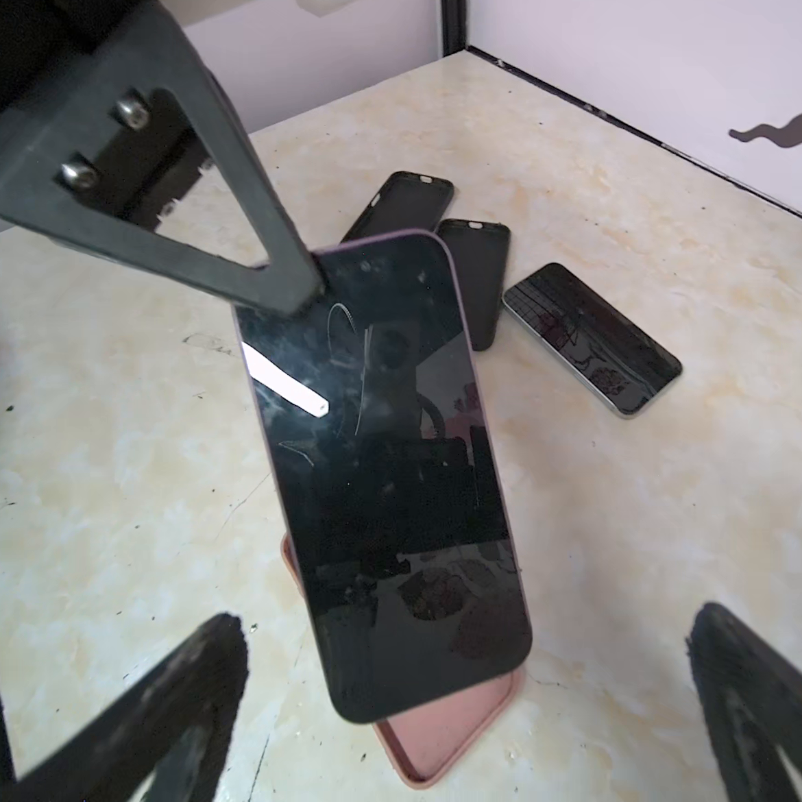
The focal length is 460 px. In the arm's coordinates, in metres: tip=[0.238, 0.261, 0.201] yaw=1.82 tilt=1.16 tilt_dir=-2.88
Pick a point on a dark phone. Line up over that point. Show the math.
Dark phone: at (591, 340)
Going straight down, the gripper lands at: (464, 692)
Gap right in the image ≈ 0.104 m
Gap up in the image ≈ 0.234 m
Image right, in the arm's axes = (cos(yaw), sin(yaw)) = (cos(1.82), sin(1.82)) = (-0.247, 0.969)
Image up, in the arm's axes = (-sin(yaw), cos(yaw)) = (-0.969, -0.247)
Move = gap right * image right + gap up * image up = 0.104 * (-0.247, 0.969) + 0.234 * (-0.969, -0.247) = (-0.252, 0.043) m
New position = tip + move = (0.238, 0.261) + (-0.252, 0.043) = (-0.014, 0.304) m
Length of the move = sqrt((-0.252)^2 + 0.043^2) = 0.256 m
Already lined up (within 0.02 m)? 0.256 >= 0.02, so no
